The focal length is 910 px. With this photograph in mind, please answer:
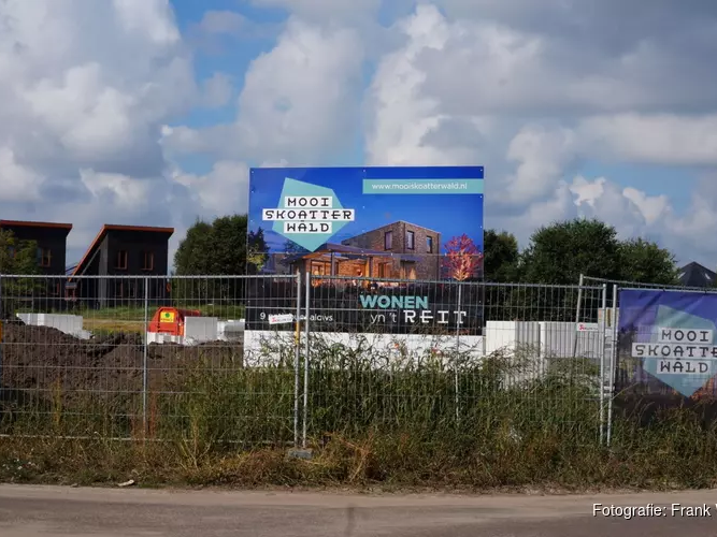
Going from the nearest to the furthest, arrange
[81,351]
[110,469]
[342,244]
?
[110,469], [81,351], [342,244]

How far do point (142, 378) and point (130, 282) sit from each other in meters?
1.25

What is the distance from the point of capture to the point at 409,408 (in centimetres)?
1081

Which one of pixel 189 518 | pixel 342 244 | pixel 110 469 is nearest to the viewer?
pixel 189 518

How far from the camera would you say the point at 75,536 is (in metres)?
8.14

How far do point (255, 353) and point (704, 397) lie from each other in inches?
221

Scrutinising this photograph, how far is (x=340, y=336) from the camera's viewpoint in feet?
36.6

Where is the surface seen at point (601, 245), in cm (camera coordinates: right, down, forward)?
(993, -94, 3722)

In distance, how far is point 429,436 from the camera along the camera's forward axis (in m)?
10.7

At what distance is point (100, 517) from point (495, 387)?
4.80 metres

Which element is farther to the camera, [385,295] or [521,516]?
[385,295]

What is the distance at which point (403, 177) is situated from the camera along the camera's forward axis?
1678 centimetres

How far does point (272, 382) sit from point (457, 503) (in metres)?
2.69

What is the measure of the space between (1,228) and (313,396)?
139 feet

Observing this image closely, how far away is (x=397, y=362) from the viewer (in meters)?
10.9

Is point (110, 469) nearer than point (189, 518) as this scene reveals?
No

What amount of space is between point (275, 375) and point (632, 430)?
4335 mm

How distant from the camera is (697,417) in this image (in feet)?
36.9

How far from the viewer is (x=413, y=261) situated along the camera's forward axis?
16.8 metres

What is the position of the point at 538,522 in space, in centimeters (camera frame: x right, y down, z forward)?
(174, 246, 883)

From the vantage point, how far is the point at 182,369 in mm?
11155

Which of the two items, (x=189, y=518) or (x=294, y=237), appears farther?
(x=294, y=237)

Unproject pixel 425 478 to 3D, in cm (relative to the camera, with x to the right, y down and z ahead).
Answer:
(75, 237, 1027)
